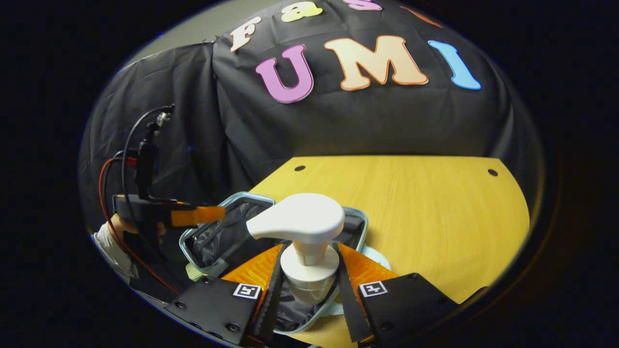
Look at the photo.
<question>Need depth of the white pump bottle @ <297, 220> from the camera. Round it. Tell me briefly.</question>
<answer>Close to 8 cm.</answer>
<question>Which lies at the greater depth: the spot at pixel <202, 87> or the spot at pixel <370, 182>? Answer in a sentence.</question>
<answer>The spot at pixel <202, 87> is farther.</answer>
<question>Which of these is closer to the viewer: the suitcase @ <241, 195> or the table @ <425, 203>? Answer in a sentence.</question>
<answer>The table sits closer.</answer>
<question>Figure out the depth difference between the spot at pixel <429, 171> and the closer spot at pixel <310, 282>
Round it. Tell me briefly.</question>
<answer>Just about 38 cm.</answer>
